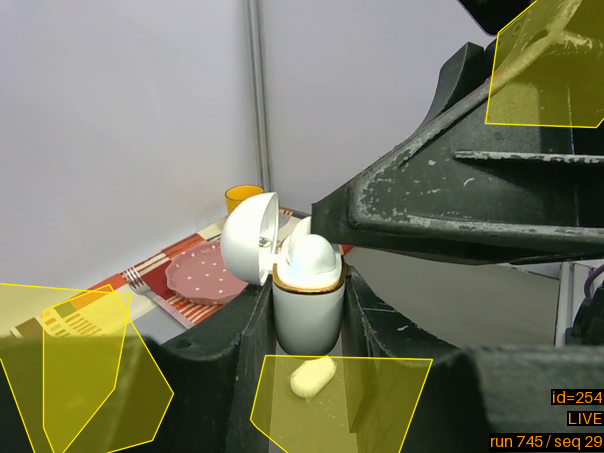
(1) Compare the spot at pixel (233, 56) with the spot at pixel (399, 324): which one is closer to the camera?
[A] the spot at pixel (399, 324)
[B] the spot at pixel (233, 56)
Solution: A
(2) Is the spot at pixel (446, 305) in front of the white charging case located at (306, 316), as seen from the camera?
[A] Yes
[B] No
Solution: B
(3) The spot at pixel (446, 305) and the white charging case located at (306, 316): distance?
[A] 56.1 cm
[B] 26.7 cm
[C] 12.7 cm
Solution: A
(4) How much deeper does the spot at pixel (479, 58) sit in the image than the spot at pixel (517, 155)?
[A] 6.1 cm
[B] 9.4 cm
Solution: A
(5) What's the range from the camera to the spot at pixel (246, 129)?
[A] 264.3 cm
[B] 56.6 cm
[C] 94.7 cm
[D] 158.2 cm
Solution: C
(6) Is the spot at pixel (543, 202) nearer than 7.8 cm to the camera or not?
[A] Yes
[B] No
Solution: B
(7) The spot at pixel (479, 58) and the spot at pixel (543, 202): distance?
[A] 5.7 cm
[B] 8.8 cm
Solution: B
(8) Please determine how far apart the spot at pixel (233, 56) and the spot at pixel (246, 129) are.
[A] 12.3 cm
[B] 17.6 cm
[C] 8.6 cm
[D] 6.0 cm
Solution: B
